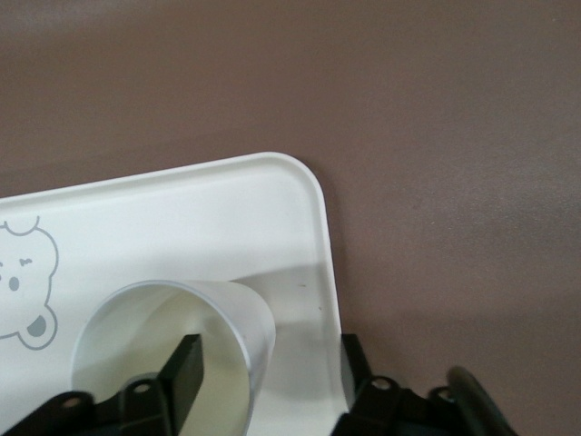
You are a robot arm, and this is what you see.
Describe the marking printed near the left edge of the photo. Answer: a grey cartoon animal outline
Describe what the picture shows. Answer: A white cup lies on its side on a white tray with a cartoon drawing, on a brown surface, with black gripper fingers at the bottom edge.
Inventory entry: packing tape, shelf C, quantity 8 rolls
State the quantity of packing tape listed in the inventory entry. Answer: 8 rolls
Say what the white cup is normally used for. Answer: holding drinks
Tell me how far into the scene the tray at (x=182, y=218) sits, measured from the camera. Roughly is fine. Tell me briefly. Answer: The camera depth at the tray at (x=182, y=218) is 22 centimeters.
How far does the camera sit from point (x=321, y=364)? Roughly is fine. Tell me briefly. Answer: The distance from the camera to point (x=321, y=364) is 20 centimeters.
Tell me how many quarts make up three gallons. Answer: 12 quarts
